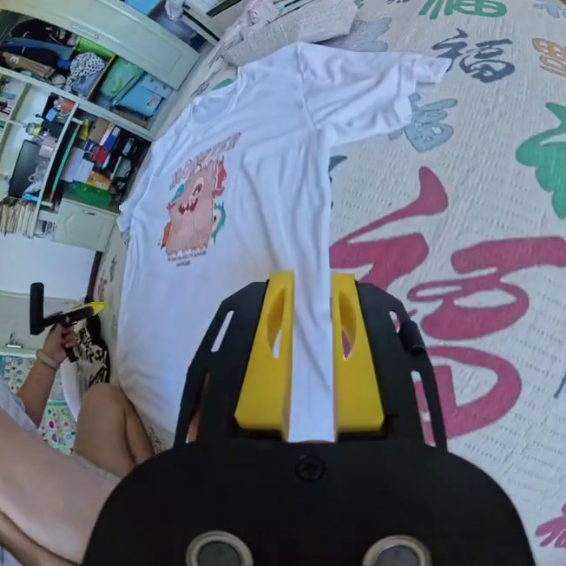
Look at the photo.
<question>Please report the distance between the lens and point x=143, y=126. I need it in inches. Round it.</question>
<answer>66</answer>
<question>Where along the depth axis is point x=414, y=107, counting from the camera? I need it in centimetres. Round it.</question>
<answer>18</answer>
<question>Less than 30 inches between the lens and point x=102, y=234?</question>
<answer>no</answer>
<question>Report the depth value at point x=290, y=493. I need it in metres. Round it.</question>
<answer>0.04</answer>
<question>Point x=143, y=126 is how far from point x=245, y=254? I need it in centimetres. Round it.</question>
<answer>226</answer>
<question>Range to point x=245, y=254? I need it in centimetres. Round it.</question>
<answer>28</answer>
